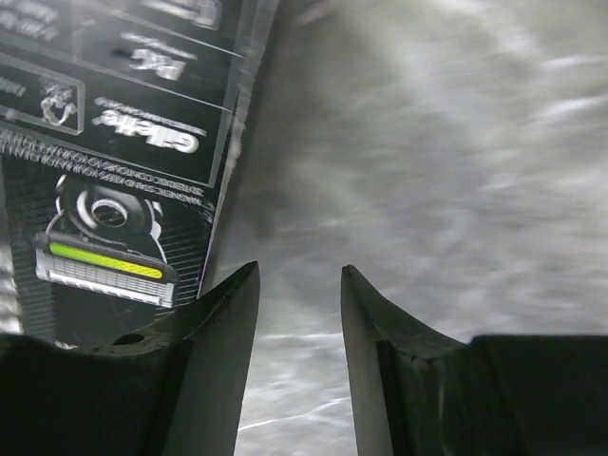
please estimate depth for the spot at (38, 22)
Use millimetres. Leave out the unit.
111
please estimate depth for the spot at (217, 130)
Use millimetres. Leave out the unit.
128
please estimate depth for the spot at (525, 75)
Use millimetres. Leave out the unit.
123
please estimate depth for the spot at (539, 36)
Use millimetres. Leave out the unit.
117
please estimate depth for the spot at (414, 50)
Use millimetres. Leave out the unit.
119
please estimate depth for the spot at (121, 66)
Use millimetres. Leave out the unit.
115
